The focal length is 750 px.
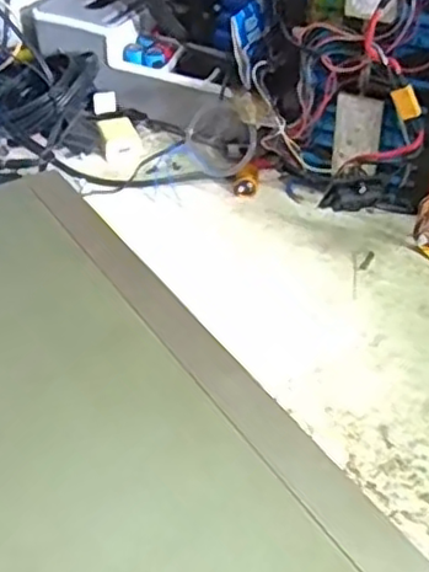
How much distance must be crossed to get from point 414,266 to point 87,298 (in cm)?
27.4

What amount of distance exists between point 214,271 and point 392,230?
16.8 centimetres

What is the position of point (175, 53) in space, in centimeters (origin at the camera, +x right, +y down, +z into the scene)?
(-4.1, -24.2, 75.2)

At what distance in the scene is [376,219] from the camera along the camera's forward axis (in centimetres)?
66.1

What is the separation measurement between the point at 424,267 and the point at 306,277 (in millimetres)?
96

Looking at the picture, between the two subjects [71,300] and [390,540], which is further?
[71,300]

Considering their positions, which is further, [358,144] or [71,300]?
[358,144]

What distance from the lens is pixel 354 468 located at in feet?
1.519

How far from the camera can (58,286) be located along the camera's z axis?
1.607ft

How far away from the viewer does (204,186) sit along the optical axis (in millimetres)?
693

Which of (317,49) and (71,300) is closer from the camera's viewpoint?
(71,300)

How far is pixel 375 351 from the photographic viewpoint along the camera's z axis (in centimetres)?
53.7

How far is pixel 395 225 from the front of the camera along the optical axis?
655mm

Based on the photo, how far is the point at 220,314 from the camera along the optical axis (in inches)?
21.88

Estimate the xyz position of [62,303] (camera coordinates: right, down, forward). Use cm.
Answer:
(-9.8, 0.9, 47.9)

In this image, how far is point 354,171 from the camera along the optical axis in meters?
0.597

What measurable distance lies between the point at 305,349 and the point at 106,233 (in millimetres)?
163

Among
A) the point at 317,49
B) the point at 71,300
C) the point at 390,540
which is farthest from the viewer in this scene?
the point at 317,49

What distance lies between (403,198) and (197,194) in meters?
0.186

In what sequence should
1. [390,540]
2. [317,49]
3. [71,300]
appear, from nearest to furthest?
[390,540] < [71,300] < [317,49]

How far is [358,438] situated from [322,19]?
32.5cm

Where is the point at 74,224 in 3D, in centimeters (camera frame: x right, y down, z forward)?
(-10.1, -4.6, 53.3)

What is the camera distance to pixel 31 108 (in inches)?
27.23
